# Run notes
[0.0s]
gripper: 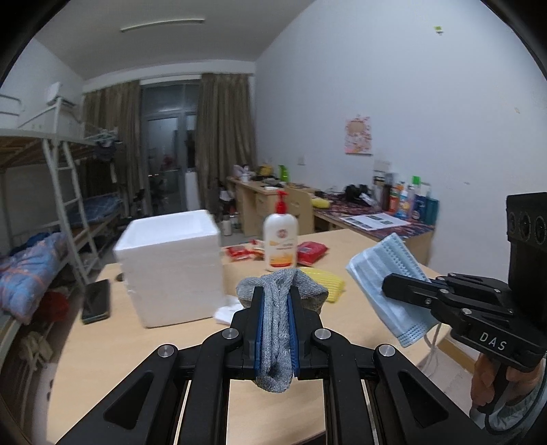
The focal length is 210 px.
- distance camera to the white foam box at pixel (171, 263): 30 cm.
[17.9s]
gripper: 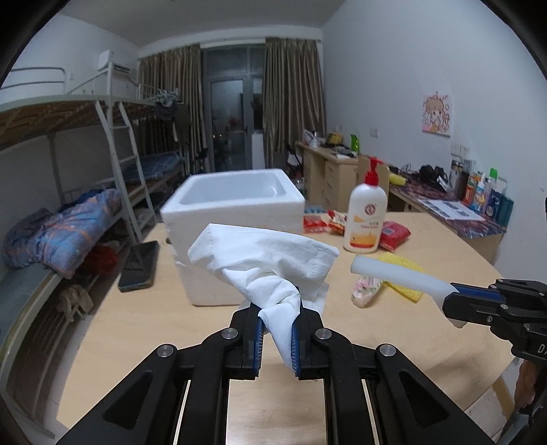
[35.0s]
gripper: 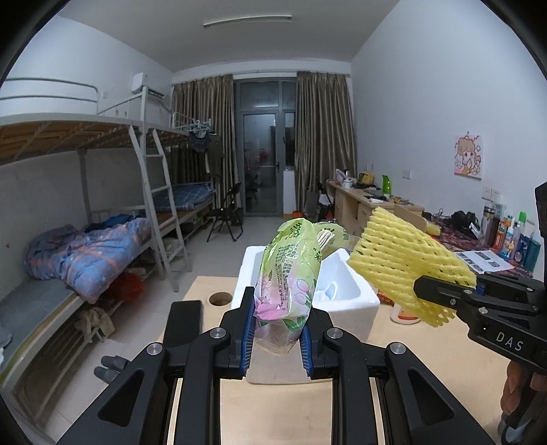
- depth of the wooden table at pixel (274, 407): 23 cm.
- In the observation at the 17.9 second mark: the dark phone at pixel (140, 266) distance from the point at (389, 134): 210 cm.
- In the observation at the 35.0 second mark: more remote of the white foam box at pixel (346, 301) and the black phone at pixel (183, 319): The black phone.
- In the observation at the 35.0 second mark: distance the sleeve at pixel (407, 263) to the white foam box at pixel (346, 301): 10 cm.
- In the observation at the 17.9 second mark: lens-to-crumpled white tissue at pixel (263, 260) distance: 10 cm.
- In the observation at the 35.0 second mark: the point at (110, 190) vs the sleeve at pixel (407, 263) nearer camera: The sleeve at pixel (407, 263).
